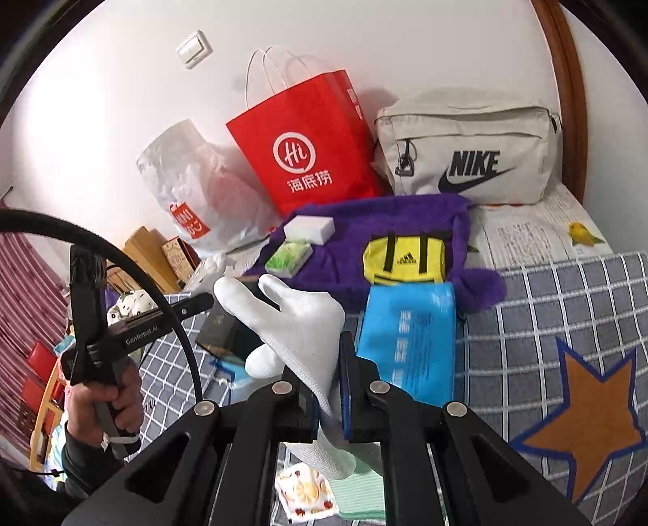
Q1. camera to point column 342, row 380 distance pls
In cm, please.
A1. 8.8

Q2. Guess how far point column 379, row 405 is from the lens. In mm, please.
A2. 73

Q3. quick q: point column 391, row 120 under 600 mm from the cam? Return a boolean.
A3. true

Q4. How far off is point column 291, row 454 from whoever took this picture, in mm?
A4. 210

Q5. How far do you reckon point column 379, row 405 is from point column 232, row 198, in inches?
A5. 20.4

